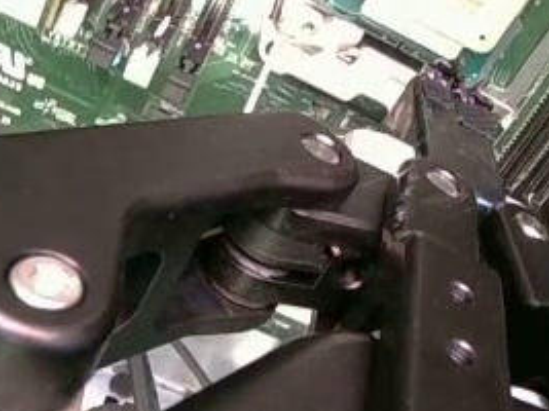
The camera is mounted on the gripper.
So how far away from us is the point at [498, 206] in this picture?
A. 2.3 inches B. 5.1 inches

B

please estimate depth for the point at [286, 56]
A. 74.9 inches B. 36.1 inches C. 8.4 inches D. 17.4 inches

C

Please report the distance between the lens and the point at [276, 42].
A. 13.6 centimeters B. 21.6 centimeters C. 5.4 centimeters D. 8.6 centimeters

B

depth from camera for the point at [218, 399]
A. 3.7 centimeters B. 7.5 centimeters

B

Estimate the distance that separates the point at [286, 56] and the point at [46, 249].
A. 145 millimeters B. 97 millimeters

A

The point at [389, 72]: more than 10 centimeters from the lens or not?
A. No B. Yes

B

